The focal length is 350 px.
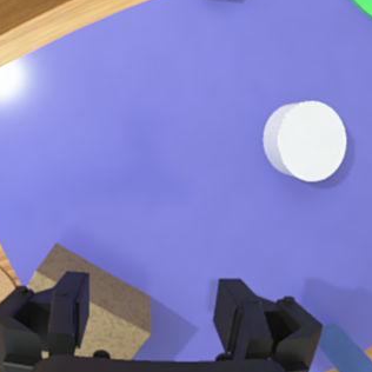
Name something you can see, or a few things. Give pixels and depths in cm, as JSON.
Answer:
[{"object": "box", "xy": [108, 306], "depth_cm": 21.3}, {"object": "cylinder", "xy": [305, 140], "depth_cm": 23.2}]

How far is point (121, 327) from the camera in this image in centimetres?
20.9

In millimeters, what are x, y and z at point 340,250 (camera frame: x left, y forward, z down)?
(-138, 285, 55)

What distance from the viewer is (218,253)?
27.0 cm

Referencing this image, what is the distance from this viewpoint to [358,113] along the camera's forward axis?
0.877 ft

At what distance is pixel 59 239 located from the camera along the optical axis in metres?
0.25

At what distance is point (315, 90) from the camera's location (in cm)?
25.9

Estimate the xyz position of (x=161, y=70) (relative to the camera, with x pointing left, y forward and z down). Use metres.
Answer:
(0.016, 0.242, -0.084)

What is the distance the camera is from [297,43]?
0.825ft

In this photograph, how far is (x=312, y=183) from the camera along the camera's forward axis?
10.67 inches

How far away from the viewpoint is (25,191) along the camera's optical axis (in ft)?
0.80
